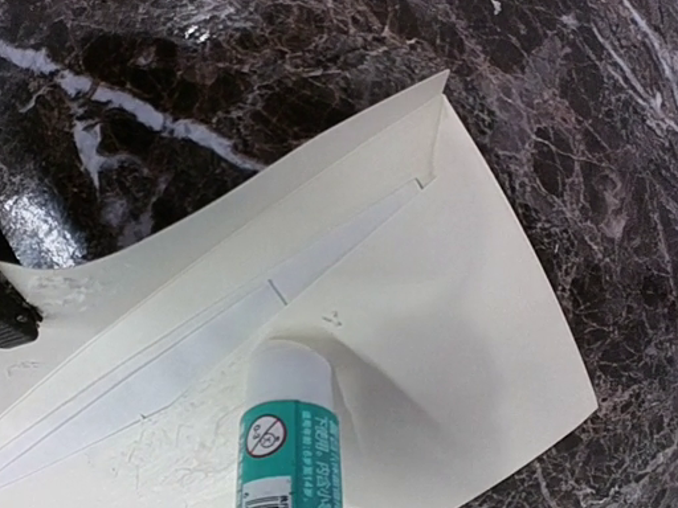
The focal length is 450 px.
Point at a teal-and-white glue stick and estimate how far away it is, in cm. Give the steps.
Position in the image: (289, 463)
Endpoints: (238, 479), (340, 477)
Span in pixels = sqrt((340 - 238)^2 + (479 - 477)^2) = 102 px
Real span ≈ 2.1 cm
Depth = focal length * real span / span in pixels = 450 * 2.1 / 102 = 9.3 cm
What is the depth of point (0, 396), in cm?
12.9
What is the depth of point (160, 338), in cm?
12.2
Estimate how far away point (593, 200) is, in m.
0.110
